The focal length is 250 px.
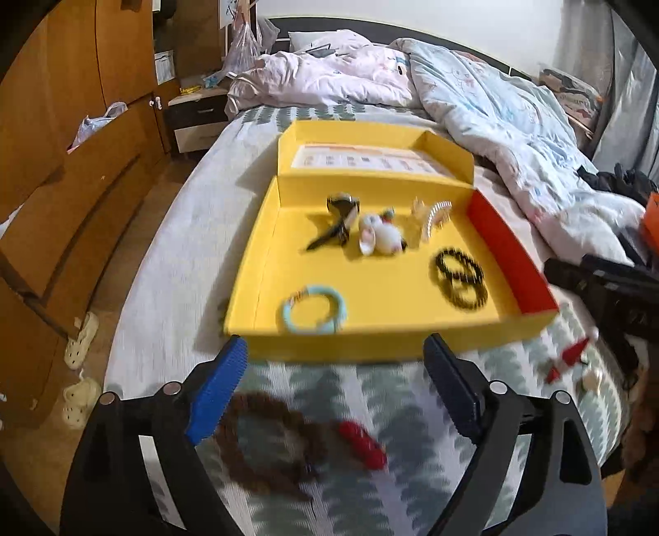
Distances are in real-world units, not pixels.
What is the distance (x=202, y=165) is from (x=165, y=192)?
902mm

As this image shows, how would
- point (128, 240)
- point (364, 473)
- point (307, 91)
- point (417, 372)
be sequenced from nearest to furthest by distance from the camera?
point (364, 473) → point (417, 372) → point (307, 91) → point (128, 240)

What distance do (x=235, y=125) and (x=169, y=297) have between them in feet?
2.137

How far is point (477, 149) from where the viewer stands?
54.0 cm

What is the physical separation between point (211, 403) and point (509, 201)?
0.593 m

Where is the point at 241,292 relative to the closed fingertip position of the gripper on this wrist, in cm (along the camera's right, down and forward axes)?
(-7.9, -1.4, 8.5)

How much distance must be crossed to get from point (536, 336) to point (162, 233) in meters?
0.560

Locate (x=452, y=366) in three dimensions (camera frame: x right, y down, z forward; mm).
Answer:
(46, 37, 83)

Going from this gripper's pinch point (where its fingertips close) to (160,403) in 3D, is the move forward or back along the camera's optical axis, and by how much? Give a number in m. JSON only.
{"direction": "back", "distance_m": 0.071}

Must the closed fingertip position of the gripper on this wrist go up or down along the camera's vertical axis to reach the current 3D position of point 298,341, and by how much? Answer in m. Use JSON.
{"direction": "down", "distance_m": 0.021}

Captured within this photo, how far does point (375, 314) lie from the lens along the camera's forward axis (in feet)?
0.825

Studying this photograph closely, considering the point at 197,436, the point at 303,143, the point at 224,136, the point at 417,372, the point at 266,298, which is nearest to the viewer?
the point at 197,436

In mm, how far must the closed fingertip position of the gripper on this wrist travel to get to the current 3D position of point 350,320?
119

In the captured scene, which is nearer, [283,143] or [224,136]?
[283,143]

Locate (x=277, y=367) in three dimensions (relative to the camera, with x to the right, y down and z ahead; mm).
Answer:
(-51, 92, 224)

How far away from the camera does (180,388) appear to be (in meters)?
0.069

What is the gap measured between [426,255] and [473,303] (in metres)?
0.089

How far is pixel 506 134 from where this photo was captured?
2.243ft

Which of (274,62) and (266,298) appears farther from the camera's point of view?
(274,62)

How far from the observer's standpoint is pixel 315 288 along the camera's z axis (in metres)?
0.265

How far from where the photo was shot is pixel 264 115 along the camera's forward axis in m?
0.691

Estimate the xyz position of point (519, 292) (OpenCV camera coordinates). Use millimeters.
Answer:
(241, 31, 259)

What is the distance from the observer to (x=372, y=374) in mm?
227

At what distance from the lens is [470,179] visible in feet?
1.197

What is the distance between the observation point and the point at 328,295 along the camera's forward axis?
0.266m

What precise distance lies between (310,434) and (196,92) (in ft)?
5.629

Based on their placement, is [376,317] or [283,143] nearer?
[376,317]
